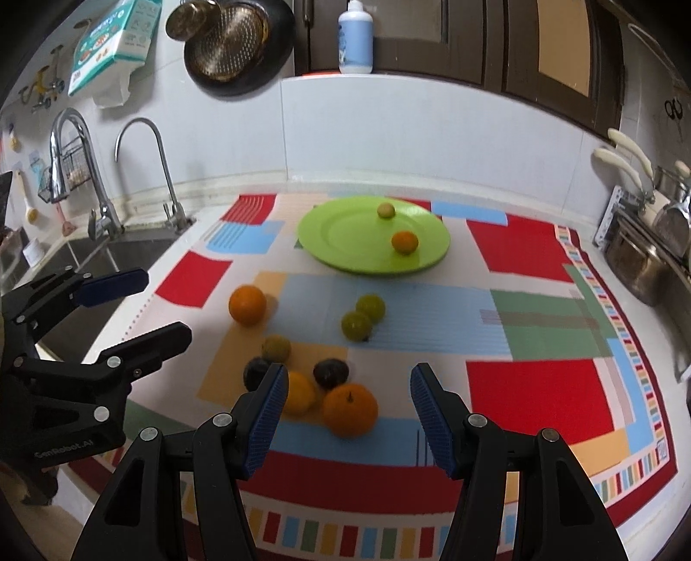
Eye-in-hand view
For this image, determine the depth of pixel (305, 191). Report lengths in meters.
0.474 metres
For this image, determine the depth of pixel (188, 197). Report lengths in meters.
0.498 metres
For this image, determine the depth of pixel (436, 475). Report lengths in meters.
0.156 metres
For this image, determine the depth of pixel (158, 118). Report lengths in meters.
0.370 metres
